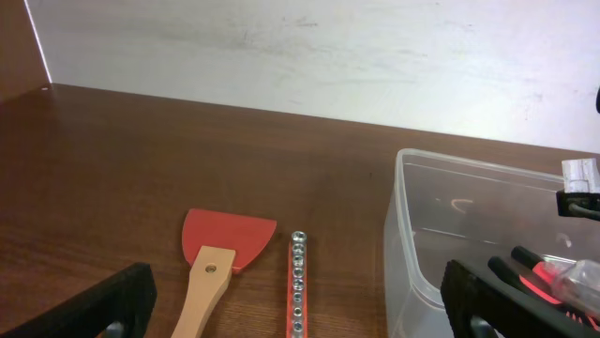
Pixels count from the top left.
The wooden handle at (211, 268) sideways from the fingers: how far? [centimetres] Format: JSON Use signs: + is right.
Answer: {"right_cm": -8.1}
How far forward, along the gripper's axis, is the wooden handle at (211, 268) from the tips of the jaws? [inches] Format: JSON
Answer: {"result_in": 5.4}
